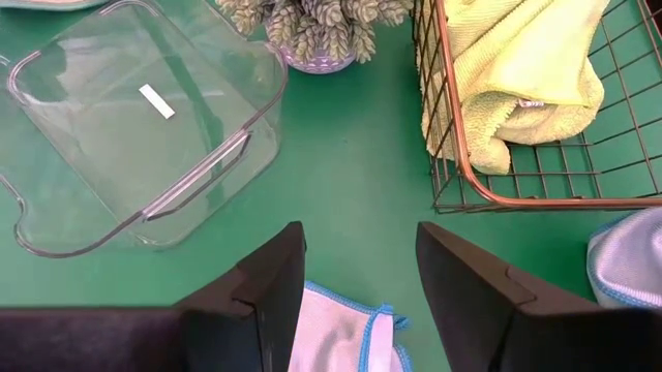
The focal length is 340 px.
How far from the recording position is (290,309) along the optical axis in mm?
81

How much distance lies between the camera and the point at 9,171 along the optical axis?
10.74 inches

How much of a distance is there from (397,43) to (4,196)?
368 millimetres

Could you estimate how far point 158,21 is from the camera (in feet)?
1.047

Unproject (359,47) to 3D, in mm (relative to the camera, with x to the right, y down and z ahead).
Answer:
(20, -101, 241)

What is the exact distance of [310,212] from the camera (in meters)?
0.280

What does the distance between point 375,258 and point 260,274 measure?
0.696 feet

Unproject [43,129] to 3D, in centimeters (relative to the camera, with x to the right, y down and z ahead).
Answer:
(-24.6, -4.9, 28.3)

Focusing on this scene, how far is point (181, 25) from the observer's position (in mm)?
320

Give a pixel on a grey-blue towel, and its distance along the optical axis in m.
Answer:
(630,258), 0.218 m

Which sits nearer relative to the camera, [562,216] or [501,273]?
[501,273]

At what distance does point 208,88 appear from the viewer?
0.304 meters

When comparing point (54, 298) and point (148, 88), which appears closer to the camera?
point (54, 298)

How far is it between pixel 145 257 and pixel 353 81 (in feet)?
0.772

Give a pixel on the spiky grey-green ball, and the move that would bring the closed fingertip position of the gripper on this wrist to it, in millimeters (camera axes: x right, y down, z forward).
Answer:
[309,25], offset (-25, -131, 122)

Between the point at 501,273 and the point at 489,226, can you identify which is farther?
the point at 489,226

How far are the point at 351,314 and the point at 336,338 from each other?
0.065 feet

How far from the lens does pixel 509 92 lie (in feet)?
0.702

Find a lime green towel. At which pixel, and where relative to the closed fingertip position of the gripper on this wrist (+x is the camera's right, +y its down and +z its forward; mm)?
(518, 71), offset (111, -93, 106)

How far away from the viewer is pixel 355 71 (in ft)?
1.048
